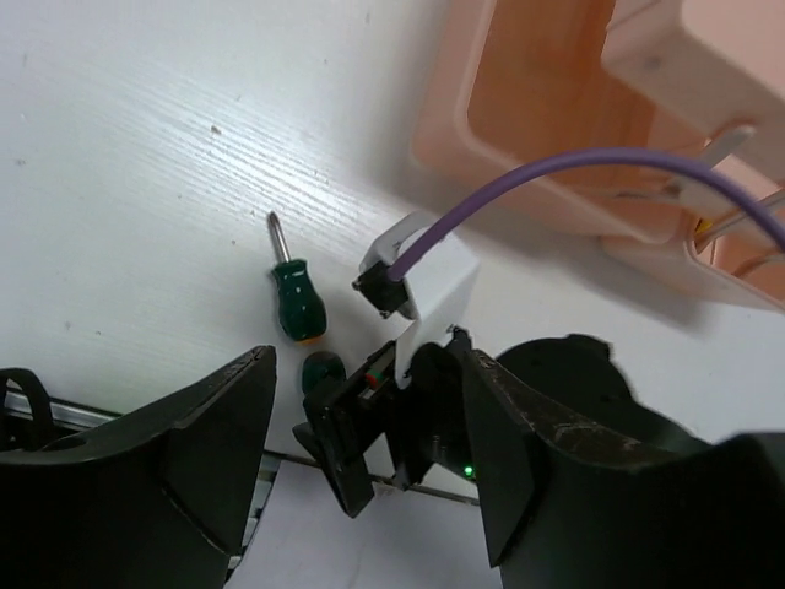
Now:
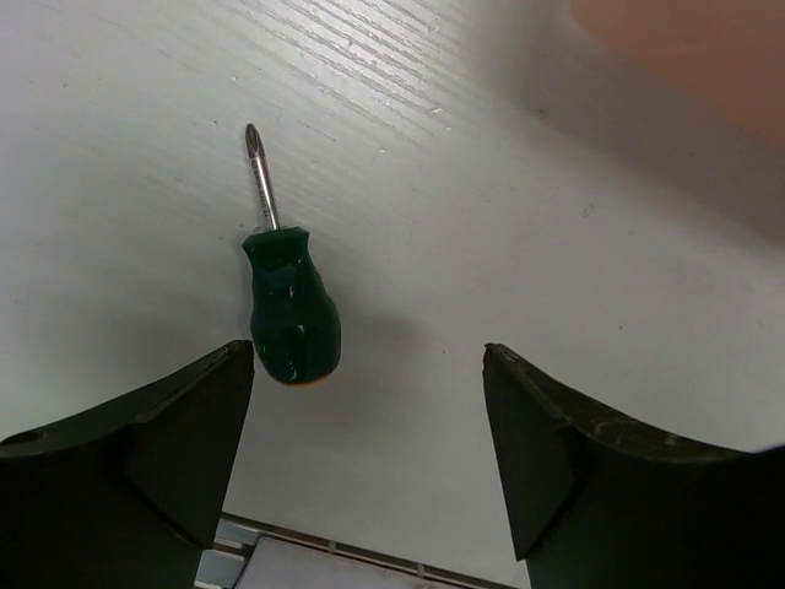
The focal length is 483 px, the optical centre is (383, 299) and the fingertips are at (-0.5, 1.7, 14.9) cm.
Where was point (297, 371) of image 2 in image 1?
[305, 332]
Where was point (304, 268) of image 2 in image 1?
[305, 278]
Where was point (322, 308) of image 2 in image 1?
[315, 299]
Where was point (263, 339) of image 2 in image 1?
[285, 316]
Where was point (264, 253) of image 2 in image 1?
[283, 272]
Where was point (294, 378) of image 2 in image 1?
[304, 336]
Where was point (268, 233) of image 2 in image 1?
[284, 263]
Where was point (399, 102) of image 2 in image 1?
[340, 198]
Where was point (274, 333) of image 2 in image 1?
[291, 312]
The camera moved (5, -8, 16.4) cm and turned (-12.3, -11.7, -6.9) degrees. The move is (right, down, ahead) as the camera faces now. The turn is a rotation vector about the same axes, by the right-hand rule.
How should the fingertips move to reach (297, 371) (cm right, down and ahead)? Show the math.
Same point in image 1: (305, 332)
Lens distortion: small
Without the rotation = (305, 332) rotated by (12.3, 11.7, 6.9) degrees = (407, 224)
Shift in y = 224 - 371 = -147 px
Pixels from centre = 224 - 299 = -75 px
Depth = (focal length * move down - pixels from centre * move ahead) / shift = (483 * (-8) - (-75) * 16.4) / (-147) = (-3864 - (-1230)) / (-147) = -2634 / (-147) = 17.9 cm
Right of the camera = (x - centre x) * depth / focal length = (297 - 383) * 17.9 / 483 = -3.2 cm
Down from the camera = (y - centre y) * depth / focal length = (371 - 299) * 17.9 / 483 = 2.7 cm
From the fingertips = (right, down, depth) - fingertips = (-3.2, 2.7, 17.9) - (-0.5, 1.7, 14.9) = (-2.7, 1.0, 3.0) cm
Between the fingers? no
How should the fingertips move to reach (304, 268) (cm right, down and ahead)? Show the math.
Same point in image 1: (305, 278)
Lens distortion: small
Without the rotation = (305, 278) rotated by (12.3, 11.7, 6.9) degrees = (413, 169)
Shift in x = 413 - 304 = 109 px
Pixels from centre = 413 - 383 = 30 px
Depth = (focal length * move right - pixels from centre * move ahead) / shift = (483 * 5 - 30 * 16.4) / 109 = (2415 - 492) / 109 = 1923 / 109 = 17.6 cm
Right of the camera = (x - centre x) * depth / focal length = (304 - 383) * 17.6 / 483 = -2.9 cm
Down from the camera = (y - centre y) * depth / focal length = (268 - 299) * 17.6 / 483 = -1.1 cm
From the fingertips = (right, down, depth) - fingertips = (-2.9, -1.1, 17.6) - (-0.5, 1.7, 14.9) = (-2.4, -2.8, 2.7) cm
Between the fingers? no
